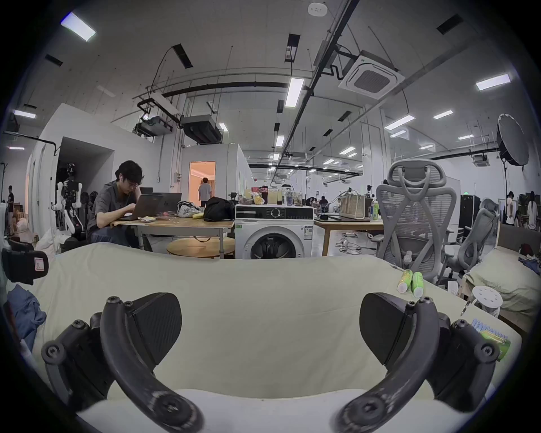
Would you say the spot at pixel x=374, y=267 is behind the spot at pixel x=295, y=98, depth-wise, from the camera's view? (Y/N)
N

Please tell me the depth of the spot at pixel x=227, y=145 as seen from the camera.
The depth of the spot at pixel x=227, y=145 is 565.7 centimetres.

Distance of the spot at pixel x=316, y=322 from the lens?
Relative to the camera, the spot at pixel x=316, y=322 sits at a depth of 34.8 centimetres.

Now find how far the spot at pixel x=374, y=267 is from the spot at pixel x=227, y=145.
The segment joining the spot at pixel x=227, y=145 and the spot at pixel x=374, y=267 has a length of 620.8 centimetres.

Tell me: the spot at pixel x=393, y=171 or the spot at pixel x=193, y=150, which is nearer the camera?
Between the spot at pixel x=193, y=150 and the spot at pixel x=393, y=171, the nearer to the camera turns out to be the spot at pixel x=393, y=171.

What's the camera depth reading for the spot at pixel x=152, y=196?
The camera is separated from the spot at pixel x=152, y=196 by 100.4 centimetres.

